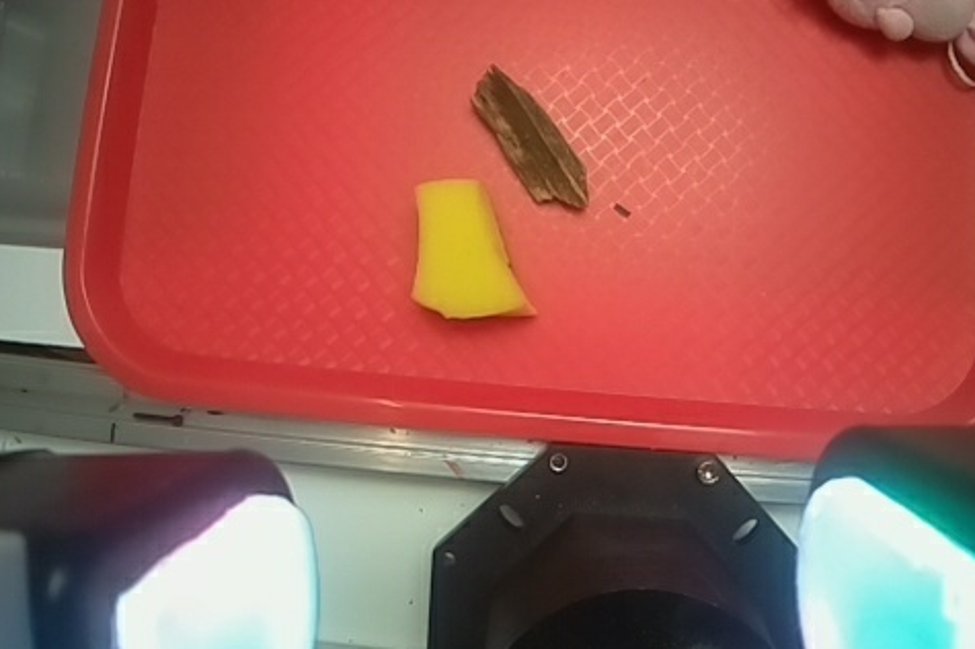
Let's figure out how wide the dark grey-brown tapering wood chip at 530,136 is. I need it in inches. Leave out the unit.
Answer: 0.9
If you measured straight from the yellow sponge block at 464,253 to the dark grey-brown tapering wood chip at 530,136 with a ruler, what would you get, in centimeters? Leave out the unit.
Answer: 5.6
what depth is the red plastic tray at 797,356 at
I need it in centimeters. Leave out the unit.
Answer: 28.0
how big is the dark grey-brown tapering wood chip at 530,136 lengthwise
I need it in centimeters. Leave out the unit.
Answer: 6.7
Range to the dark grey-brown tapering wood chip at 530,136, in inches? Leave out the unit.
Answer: 10.8
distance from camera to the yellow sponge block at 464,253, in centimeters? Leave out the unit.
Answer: 25.7
